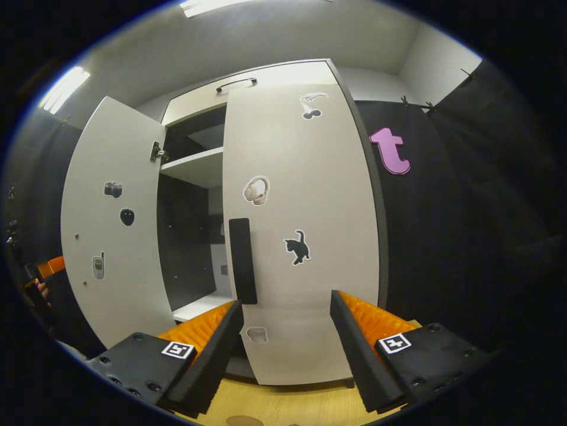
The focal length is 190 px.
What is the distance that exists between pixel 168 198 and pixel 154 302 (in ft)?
1.102

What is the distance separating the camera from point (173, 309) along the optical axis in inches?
16.28

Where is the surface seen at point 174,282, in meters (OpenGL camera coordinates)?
(-0.323, -0.232, -0.457)

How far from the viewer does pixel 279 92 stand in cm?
35.4

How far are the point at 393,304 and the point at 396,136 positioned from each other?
937 millimetres

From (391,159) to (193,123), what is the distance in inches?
33.23

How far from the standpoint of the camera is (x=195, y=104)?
0.419 m

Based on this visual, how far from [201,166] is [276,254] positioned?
1.154 feet

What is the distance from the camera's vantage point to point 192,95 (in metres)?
0.432

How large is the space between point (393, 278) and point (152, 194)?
3.206ft

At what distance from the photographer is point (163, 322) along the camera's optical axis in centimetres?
35.2

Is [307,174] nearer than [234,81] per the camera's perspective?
Yes

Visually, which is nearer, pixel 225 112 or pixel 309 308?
pixel 309 308

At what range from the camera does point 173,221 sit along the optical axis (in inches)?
19.69

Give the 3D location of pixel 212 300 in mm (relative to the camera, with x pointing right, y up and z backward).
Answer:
(-240, -337, -548)

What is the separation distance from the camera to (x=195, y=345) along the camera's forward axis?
0.230ft

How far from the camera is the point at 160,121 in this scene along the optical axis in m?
0.438

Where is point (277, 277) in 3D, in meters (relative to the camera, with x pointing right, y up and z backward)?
(-0.009, -0.122, -0.299)

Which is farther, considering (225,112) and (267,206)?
(225,112)

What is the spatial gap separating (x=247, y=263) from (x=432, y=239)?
856mm

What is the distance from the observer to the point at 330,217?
297 millimetres
